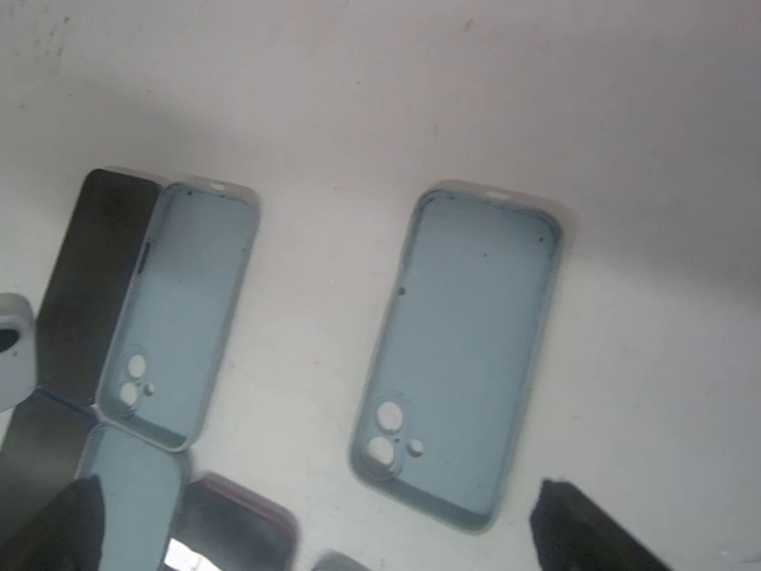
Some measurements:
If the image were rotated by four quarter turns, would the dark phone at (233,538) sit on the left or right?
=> left
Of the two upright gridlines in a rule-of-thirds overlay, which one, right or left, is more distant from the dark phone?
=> right
